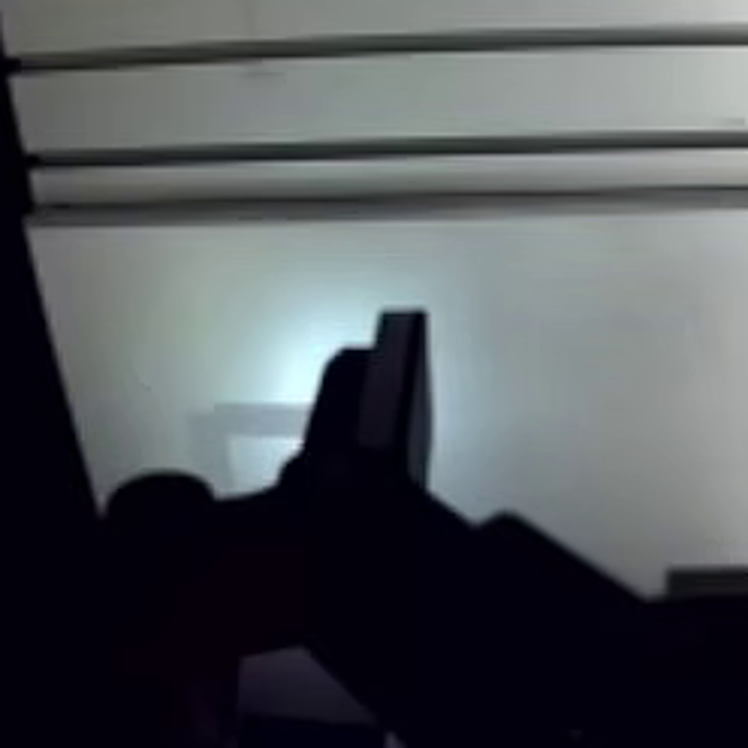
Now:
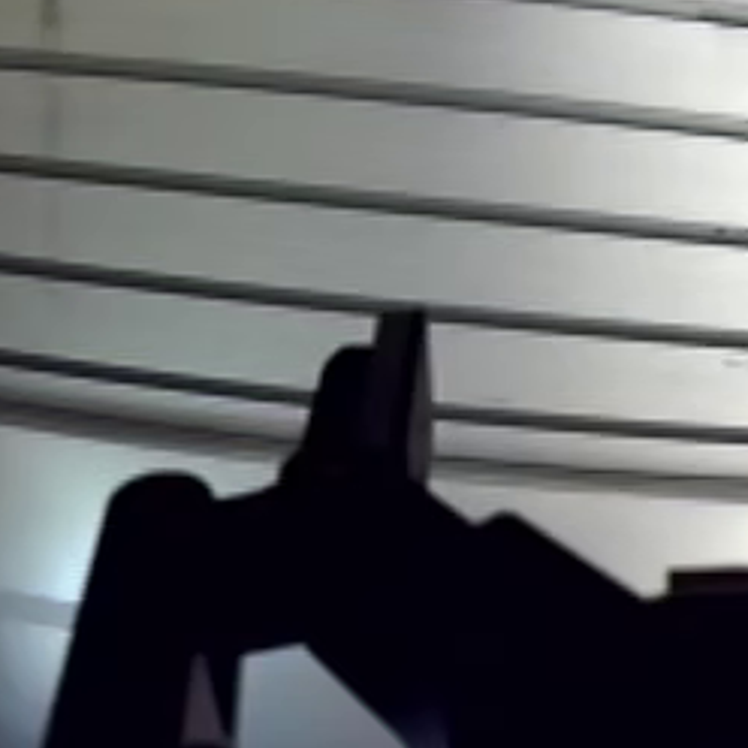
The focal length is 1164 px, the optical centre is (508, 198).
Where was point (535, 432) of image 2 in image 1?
out of view
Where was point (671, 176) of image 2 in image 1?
out of view
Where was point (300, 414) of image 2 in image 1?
[525, 164]
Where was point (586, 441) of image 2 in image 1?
out of view
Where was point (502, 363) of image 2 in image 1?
[731, 79]
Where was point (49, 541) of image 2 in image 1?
[268, 343]
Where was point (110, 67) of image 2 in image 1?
out of view
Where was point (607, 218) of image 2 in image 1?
out of view
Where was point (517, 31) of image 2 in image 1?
out of view
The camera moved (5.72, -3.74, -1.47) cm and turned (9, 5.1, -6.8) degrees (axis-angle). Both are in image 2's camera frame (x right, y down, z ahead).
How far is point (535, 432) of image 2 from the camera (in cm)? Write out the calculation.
Match in image 1: out of view, so can't triangulate
Depth ≈ 54.9 cm
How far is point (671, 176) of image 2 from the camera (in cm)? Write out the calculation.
Match in image 1: out of view, so can't triangulate
Depth ≈ 51.7 cm
